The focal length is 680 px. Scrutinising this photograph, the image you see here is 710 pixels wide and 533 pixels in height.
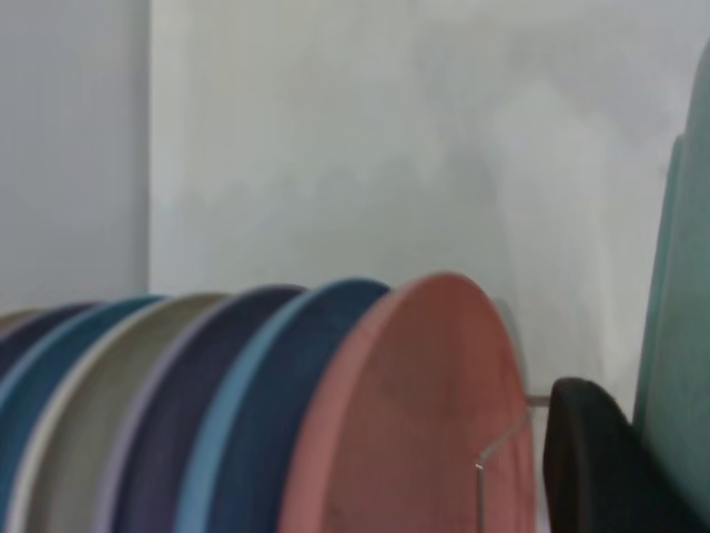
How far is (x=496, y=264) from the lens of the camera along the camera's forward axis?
1.068 feet

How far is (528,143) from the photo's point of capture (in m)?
0.325

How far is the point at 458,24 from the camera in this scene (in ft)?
1.106

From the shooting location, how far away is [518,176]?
1.068 feet

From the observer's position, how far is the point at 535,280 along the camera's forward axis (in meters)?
0.318

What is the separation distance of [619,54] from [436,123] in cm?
8.9

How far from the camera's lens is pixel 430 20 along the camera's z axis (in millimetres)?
342

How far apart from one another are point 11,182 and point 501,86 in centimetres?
27.1

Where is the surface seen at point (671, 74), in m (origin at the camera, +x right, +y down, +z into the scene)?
(0.134, -0.086, 0.297)

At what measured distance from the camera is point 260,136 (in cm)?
39.1

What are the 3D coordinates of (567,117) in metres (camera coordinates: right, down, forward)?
(0.095, -0.073, 0.318)

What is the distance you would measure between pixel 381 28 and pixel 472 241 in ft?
0.404

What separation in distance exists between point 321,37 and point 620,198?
0.183 metres

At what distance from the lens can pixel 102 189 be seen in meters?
0.421

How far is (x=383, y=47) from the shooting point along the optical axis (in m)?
0.356

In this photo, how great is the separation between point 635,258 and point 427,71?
13.7cm

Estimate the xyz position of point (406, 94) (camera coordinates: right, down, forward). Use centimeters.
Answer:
(2.3, -9.3, 35.2)

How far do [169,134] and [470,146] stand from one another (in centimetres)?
19.6
